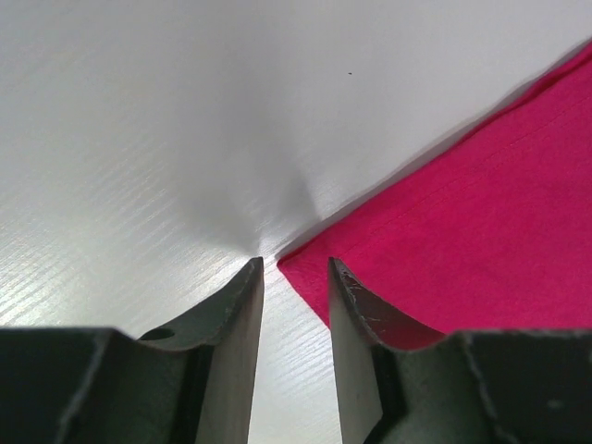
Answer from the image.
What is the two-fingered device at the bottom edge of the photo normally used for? It is normally used for grasping and holding objects.
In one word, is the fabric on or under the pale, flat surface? On
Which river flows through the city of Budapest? The Danube flows through Budapest.
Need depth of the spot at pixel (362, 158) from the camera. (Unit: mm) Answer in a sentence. It's roughly 148 millimetres from the lens.
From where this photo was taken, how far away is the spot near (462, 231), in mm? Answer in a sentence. The spot near (462, 231) sits about 169 millimetres away.
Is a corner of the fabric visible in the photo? Yes, a corner is visible.
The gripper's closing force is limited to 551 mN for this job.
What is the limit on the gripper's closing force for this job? 551 mN
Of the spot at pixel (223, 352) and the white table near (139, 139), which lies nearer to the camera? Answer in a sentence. The spot at pixel (223, 352) sits closer.
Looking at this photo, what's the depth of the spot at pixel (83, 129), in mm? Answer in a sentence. It's roughly 128 millimetres from the lens.
